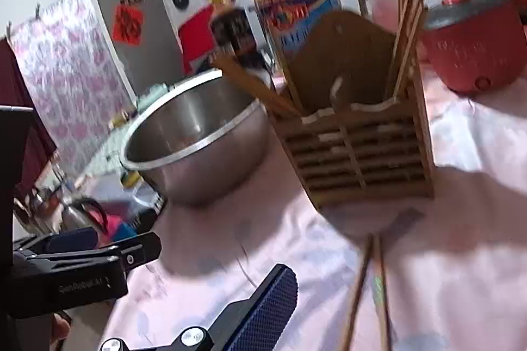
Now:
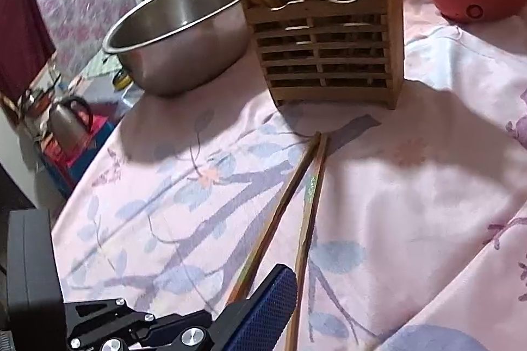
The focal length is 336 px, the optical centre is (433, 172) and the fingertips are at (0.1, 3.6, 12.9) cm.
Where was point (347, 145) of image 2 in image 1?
[400, 242]
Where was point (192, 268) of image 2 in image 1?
out of view
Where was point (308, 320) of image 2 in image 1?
out of view
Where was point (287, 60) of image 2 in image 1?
[323, 167]
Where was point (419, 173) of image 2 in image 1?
[475, 257]
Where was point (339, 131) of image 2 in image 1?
[388, 229]
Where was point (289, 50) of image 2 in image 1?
[325, 158]
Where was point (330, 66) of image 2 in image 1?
[368, 168]
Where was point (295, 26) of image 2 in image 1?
[327, 134]
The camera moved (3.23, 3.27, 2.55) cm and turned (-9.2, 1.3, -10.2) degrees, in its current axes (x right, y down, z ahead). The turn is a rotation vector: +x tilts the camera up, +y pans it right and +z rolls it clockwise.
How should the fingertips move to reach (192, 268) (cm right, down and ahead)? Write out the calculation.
Same point in image 1: out of view, so can't triangulate
Depth by eye ≈ 21.2 cm
Right of the camera ≈ -19.5 cm
Down from the camera ≈ 7.8 cm
Offset = (right, down, depth) - fingertips = (-19.5, 7.8, 21.2) - (0.1, 3.6, 12.9) = (-19.6, 4.2, 8.3) cm
If I closed now, would that point be between the fingertips? no
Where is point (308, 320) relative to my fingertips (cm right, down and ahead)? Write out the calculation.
Same point in image 1: out of view, so can't triangulate
Depth by eye ≈ 19.4 cm
Right of the camera ≈ -8.3 cm
Down from the camera ≈ 9.8 cm
Offset = (right, down, depth) - fingertips = (-8.3, 9.8, 19.4) - (0.1, 3.6, 12.9) = (-8.4, 6.2, 6.5) cm
If I closed now, would that point be between the fingertips? no
